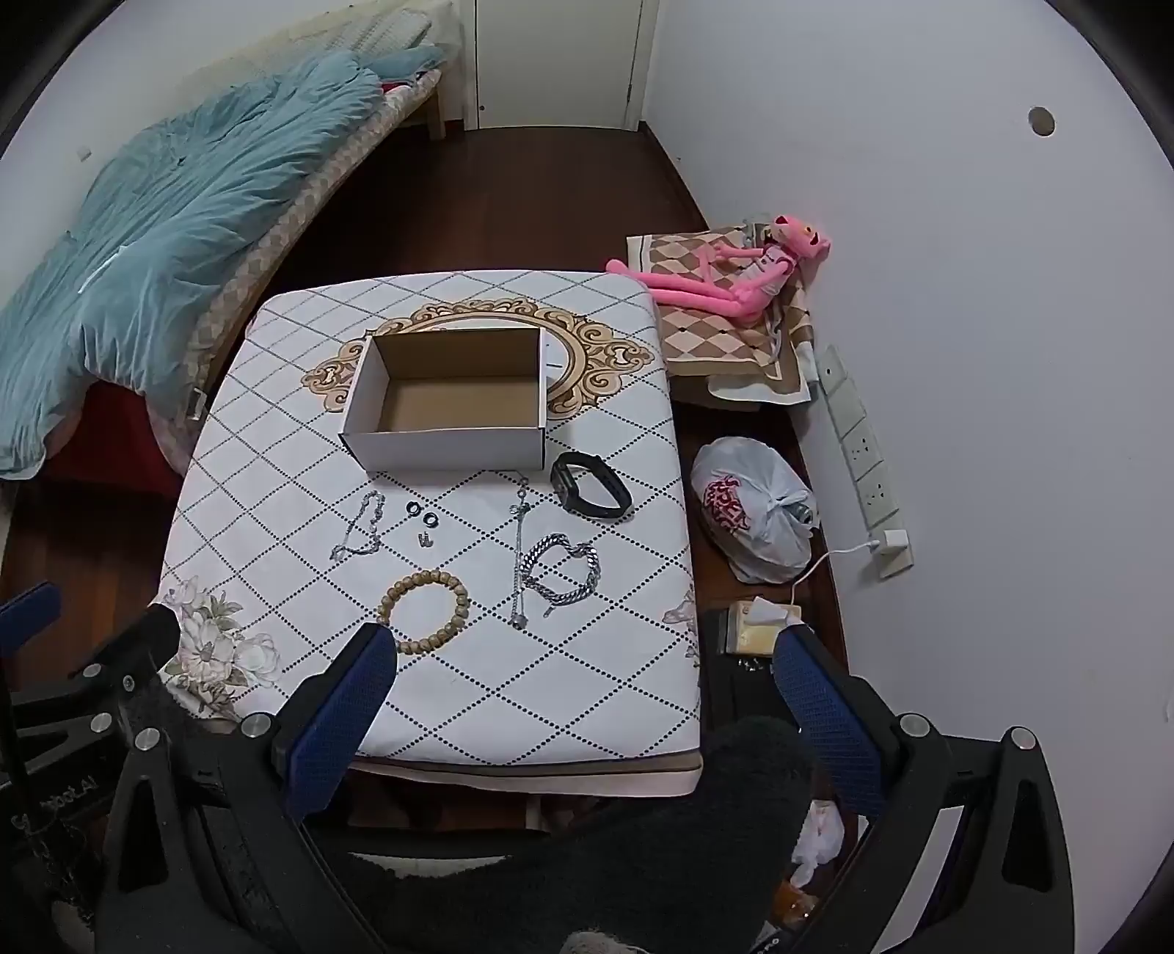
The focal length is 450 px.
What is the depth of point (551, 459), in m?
0.439
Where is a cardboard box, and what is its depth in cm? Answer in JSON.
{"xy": [450, 398], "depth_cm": 45.9}
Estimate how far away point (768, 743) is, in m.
0.353
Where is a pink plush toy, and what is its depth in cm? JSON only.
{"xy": [792, 240], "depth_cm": 72.0}
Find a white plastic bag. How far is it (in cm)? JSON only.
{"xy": [760, 511], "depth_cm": 73.5}
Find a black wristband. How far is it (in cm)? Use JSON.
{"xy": [560, 475], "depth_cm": 39.6}
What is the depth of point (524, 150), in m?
1.680
